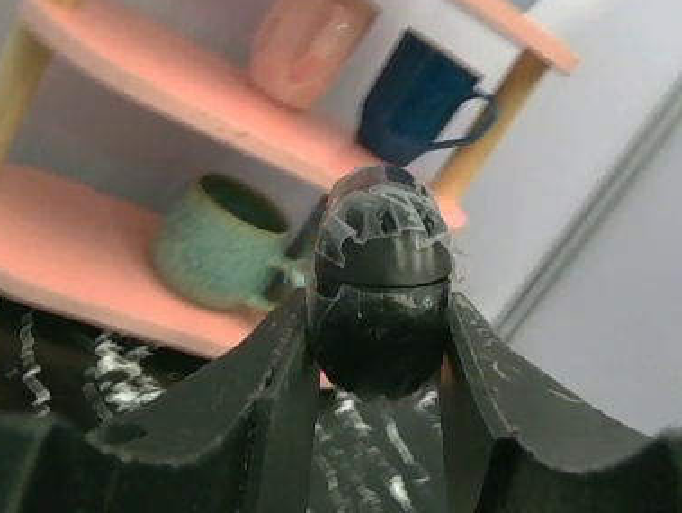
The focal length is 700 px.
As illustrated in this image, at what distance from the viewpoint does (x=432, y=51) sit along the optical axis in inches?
23.14

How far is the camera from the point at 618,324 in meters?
0.95

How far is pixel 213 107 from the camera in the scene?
1.581 ft

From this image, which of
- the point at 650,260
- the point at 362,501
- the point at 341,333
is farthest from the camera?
the point at 650,260

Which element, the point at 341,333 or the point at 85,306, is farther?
the point at 85,306

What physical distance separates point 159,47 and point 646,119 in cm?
71.9

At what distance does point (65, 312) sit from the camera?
0.52 metres

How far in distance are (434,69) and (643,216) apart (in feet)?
1.69

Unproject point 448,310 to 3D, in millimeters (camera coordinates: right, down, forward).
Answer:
(20, 10, 128)

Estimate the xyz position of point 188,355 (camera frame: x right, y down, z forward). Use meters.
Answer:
(-0.122, 0.079, 0.579)

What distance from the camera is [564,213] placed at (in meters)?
1.02

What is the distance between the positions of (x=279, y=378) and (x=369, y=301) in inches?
0.90

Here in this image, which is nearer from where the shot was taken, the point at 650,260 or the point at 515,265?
the point at 650,260

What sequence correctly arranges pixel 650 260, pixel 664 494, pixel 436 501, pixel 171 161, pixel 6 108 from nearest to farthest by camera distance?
pixel 664 494
pixel 6 108
pixel 436 501
pixel 171 161
pixel 650 260

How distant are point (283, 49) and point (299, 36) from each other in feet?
0.07

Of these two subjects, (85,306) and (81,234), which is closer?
(85,306)

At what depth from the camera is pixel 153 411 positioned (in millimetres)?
85

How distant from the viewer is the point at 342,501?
21.01 inches

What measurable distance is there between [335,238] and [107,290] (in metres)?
0.46

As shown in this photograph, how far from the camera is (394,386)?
12.0 cm

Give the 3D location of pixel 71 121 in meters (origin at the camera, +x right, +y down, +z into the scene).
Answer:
(-0.246, -0.124, 0.651)

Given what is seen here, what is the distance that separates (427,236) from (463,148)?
0.53 metres

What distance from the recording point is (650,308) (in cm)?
91.9
